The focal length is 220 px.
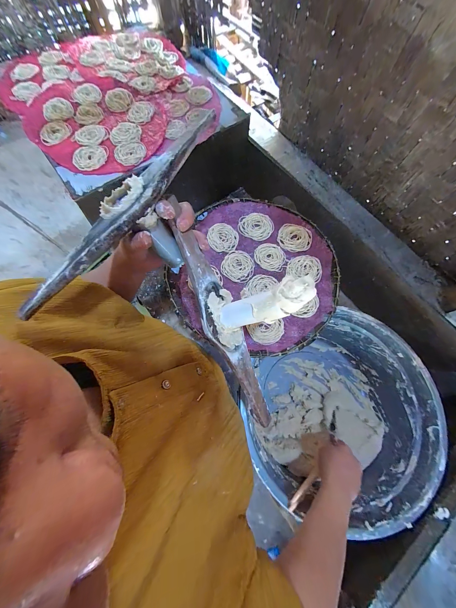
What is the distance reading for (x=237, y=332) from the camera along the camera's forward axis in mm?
292

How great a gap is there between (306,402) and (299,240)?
16.80 inches

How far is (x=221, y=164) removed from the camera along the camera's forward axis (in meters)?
0.64

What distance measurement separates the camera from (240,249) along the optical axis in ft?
1.66

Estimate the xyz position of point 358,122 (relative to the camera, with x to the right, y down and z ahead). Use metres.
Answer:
(0.351, -0.486, 0.576)

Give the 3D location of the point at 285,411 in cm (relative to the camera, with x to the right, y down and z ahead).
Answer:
(15.3, 28.8, 57.5)

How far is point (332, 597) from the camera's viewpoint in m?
0.26

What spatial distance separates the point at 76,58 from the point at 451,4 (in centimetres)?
93.1

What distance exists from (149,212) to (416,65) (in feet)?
2.07

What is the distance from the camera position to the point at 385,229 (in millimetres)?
677

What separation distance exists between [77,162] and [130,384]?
58.2cm

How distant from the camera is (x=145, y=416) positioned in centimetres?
22.6

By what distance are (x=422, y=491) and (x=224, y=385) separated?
431 mm

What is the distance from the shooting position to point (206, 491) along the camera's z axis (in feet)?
0.70

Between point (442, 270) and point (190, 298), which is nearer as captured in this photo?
point (190, 298)

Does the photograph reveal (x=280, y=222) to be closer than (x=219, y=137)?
Yes

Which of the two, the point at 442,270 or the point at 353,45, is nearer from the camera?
the point at 353,45

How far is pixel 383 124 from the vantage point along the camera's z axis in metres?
0.53

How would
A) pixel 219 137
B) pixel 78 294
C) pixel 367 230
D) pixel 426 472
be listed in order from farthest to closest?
1. pixel 367 230
2. pixel 219 137
3. pixel 426 472
4. pixel 78 294

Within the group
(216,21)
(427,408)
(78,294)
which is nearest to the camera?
(78,294)

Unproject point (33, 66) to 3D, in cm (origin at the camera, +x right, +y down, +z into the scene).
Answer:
(-56.4, -69.0, 62.6)

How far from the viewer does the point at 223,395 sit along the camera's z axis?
32.9cm

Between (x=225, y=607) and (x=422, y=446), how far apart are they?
0.49 meters
